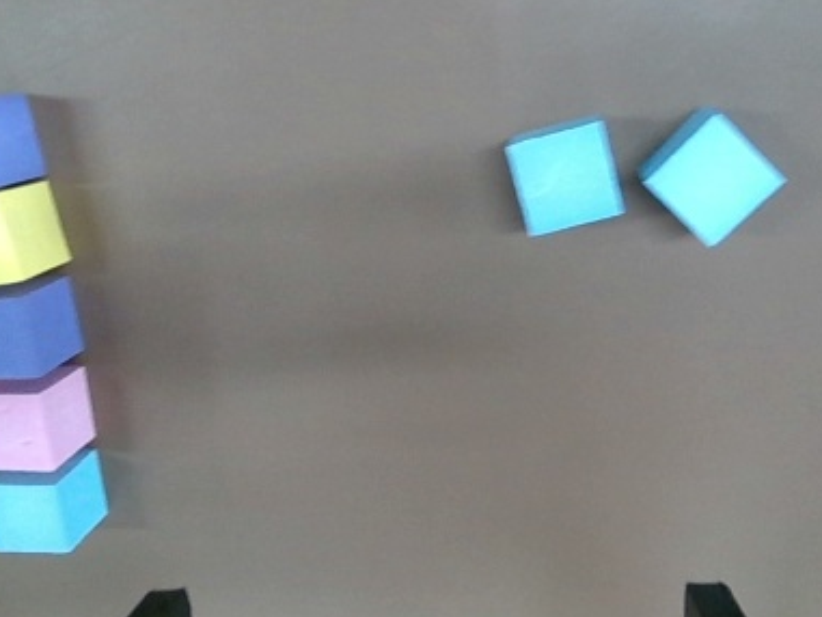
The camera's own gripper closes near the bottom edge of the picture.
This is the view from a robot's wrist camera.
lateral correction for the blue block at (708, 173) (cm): 15 to the right
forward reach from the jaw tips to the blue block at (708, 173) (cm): 37
